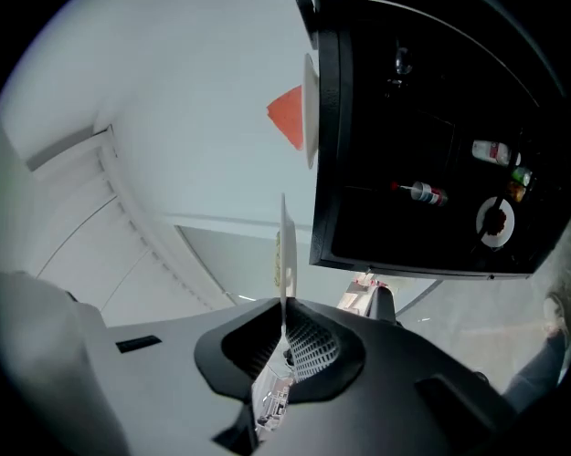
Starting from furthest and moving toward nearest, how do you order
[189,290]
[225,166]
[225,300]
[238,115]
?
[225,300], [189,290], [225,166], [238,115]

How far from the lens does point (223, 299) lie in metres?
2.312

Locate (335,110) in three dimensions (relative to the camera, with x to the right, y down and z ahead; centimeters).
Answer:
(5.0, -11.6, 10.9)

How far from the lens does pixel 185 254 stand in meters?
1.604

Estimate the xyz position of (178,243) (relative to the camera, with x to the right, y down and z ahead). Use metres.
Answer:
(-1.357, 0.187, 1.493)

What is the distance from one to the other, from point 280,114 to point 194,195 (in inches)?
32.45

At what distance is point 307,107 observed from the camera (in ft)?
0.311

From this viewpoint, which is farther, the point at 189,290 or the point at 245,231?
the point at 189,290

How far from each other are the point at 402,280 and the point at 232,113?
122.6 cm

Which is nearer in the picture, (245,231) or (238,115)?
(238,115)

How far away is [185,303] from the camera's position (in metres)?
1.734

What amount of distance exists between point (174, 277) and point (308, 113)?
7.703ft

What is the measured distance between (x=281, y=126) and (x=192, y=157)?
672 millimetres

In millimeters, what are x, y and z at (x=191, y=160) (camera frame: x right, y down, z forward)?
(-486, -354, 594)

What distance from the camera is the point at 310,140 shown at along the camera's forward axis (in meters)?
0.124

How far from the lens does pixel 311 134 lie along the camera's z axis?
0.120m

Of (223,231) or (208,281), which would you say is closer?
(223,231)

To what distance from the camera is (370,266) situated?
0.215m

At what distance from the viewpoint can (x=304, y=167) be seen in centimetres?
50.0

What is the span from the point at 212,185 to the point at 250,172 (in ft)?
0.840

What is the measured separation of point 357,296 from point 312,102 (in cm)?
181.8

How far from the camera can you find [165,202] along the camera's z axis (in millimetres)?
887

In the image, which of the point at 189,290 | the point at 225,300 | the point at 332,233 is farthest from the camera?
the point at 225,300
